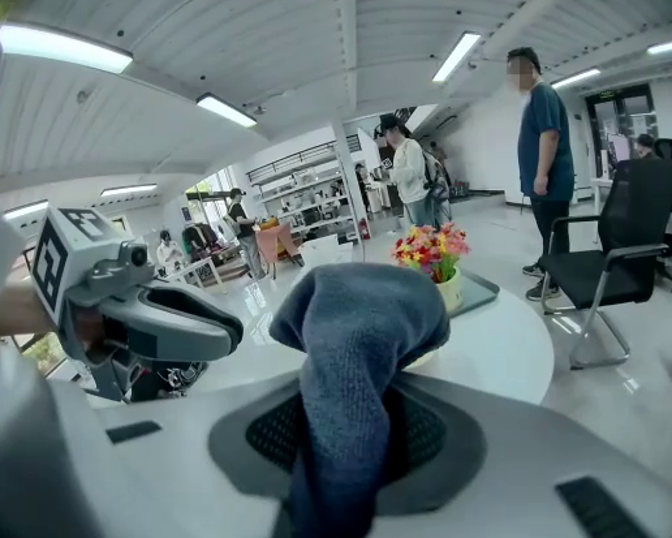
**Question:** For this image, determine the depth of the flowers located at column 433, row 250. (in millimeters) Spell it out.
**Answer:** Three hundred forty-nine millimetres

**Question:** For this image, determine the depth of the cloth located at column 361, row 332. (in millimeters) Spell it out.
**Answer:** Seventy-five millimetres

**Question:** For this image, determine the depth of the spot at pixel column 494, row 257. (in millimeters) Spell it out.
**Answer:** One thousand eight hundred seventy-five millimetres

**Question:** For this image, determine the depth of the spot at pixel column 438, row 394. (in millimeters) Spell it out.
**Answer:** Sixty-five millimetres

**Question:** For this image, determine the depth of the spot at pixel column 267, row 184. (in millimeters) Spell it out.
**Answer:** Four thousand twenty-eight millimetres

**Question:** For this image, determine the depth of the spot at pixel column 505, row 222. (in millimeters) Spell it out.
**Answer:** Two thousand six hundred ninety-eight millimetres

